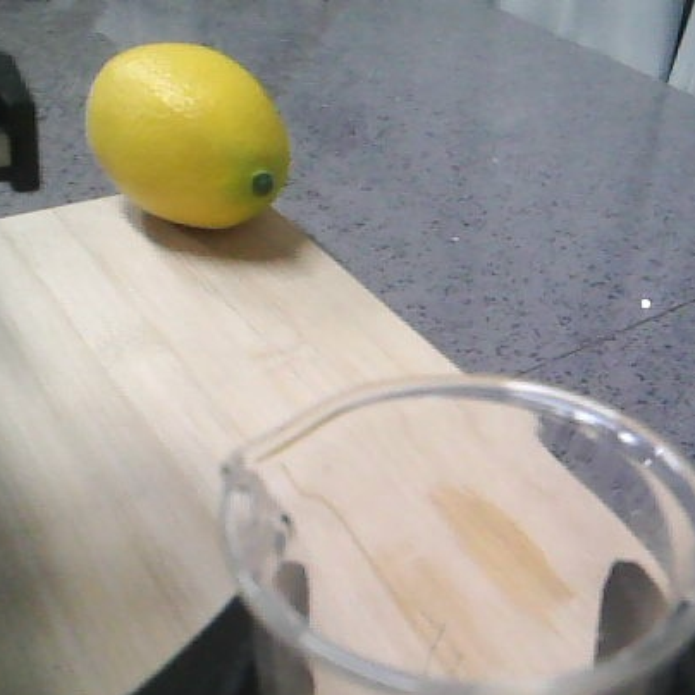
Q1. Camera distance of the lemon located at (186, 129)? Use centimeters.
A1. 29cm

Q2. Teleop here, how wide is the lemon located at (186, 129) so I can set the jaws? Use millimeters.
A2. 75mm

